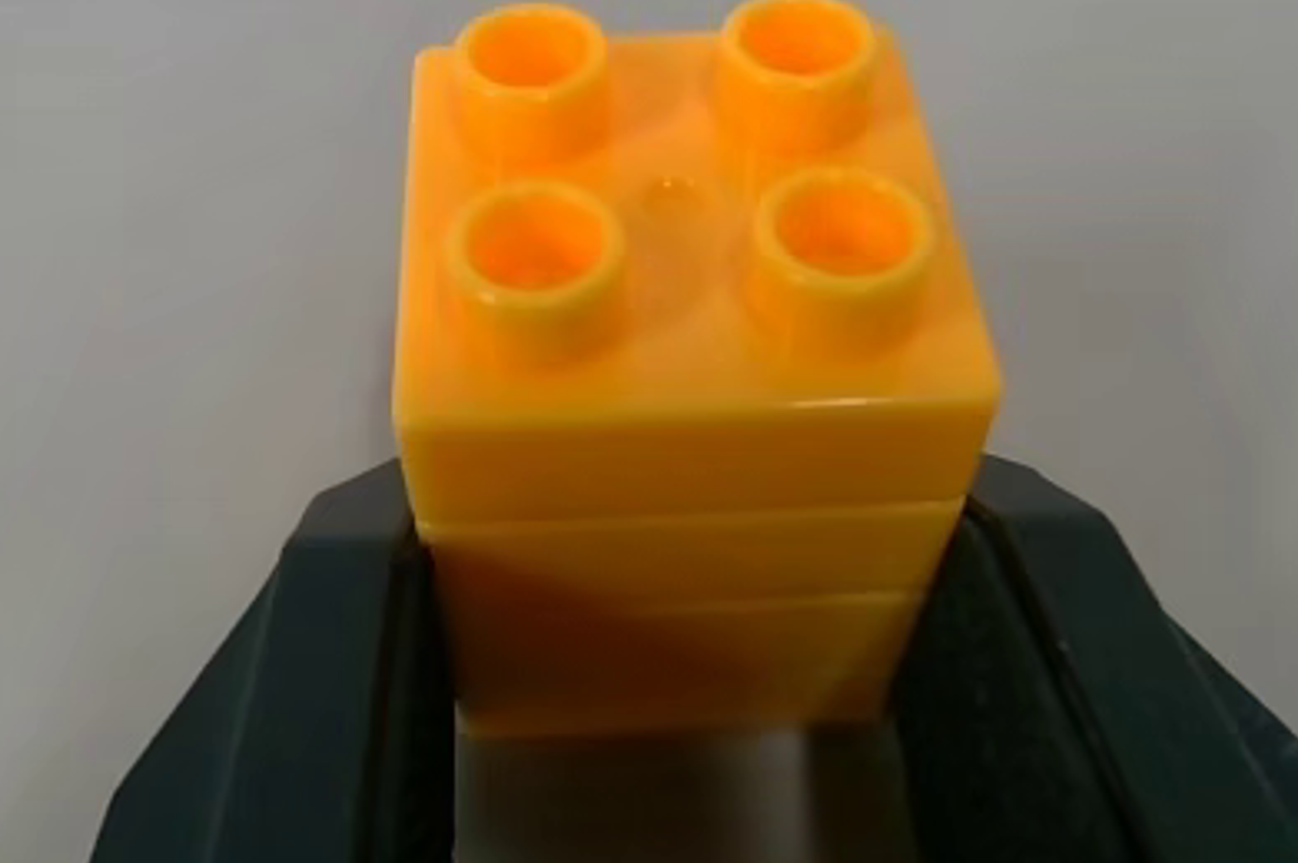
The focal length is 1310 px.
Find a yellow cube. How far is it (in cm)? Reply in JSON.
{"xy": [695, 366], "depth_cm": 6.9}
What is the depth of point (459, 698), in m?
0.089
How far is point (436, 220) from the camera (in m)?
0.078
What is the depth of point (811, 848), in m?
0.085
